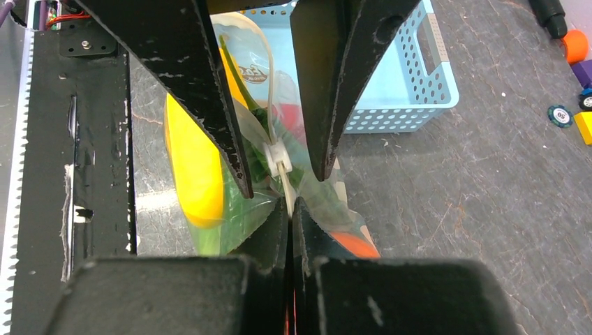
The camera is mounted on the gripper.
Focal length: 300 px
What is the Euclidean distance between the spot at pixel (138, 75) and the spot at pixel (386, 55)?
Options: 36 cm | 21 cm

36 cm

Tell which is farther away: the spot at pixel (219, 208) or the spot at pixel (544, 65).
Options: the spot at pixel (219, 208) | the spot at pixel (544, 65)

the spot at pixel (544, 65)

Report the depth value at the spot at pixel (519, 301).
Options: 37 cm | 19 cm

37 cm

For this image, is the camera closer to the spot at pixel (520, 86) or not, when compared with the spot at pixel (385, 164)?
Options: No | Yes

No

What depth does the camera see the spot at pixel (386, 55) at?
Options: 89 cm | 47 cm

47 cm

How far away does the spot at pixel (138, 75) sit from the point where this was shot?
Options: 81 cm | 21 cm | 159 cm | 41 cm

41 cm

